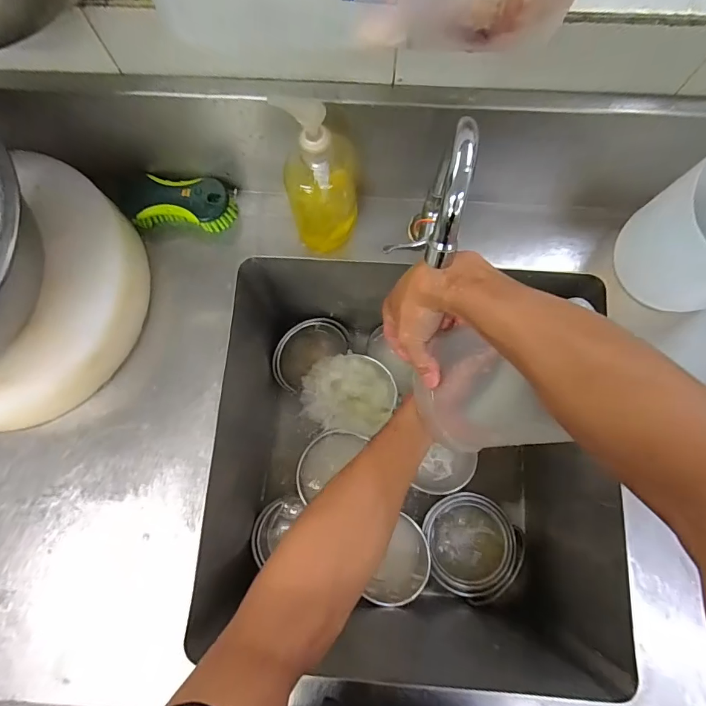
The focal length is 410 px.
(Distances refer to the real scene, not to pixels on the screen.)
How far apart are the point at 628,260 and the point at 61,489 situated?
785mm

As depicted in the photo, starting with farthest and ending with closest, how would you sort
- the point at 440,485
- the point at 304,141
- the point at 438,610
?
the point at 440,485
the point at 438,610
the point at 304,141

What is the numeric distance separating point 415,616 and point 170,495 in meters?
0.450

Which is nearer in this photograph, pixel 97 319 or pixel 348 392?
pixel 97 319

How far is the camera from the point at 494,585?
27.65 inches

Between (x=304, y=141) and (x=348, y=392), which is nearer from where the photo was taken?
(x=304, y=141)

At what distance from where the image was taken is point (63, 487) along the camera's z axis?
51.2cm

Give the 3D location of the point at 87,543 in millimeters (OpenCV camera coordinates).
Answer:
(-330, 237, 504)

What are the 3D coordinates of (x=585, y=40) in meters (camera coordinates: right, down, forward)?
(0.216, -0.290, 0.376)

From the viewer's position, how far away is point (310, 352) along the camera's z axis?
866 mm

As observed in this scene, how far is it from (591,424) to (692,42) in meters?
0.399

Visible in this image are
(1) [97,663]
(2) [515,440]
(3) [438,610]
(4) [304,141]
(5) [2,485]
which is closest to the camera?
(2) [515,440]

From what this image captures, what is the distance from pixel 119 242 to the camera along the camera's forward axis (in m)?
0.522

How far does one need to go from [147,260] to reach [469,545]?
728mm

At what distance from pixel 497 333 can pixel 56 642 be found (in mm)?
601

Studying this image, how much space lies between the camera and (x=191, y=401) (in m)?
0.533

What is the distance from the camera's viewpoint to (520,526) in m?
0.774

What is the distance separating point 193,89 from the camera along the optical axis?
46.2 cm

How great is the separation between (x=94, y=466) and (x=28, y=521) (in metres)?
0.099

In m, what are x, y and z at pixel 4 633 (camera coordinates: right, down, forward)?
(-0.412, 0.332, 0.479)

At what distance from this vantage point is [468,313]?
315mm

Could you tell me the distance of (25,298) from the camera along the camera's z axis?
47.9 cm

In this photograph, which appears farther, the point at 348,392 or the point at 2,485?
the point at 348,392
